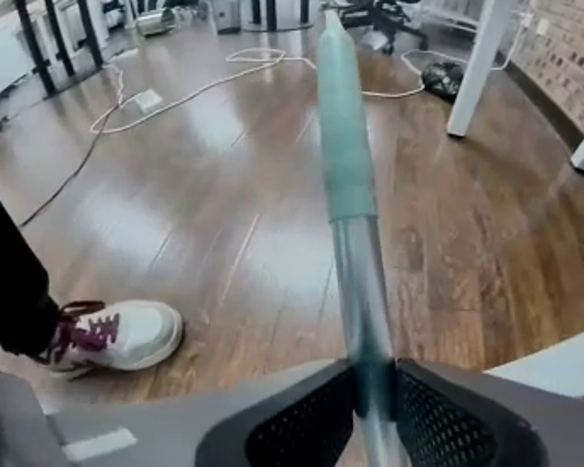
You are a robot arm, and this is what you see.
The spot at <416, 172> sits 557 mm from the camera.
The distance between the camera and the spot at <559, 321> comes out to 281 mm.
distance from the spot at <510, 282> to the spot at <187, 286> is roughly 579 mm
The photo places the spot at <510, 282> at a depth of 350 mm.
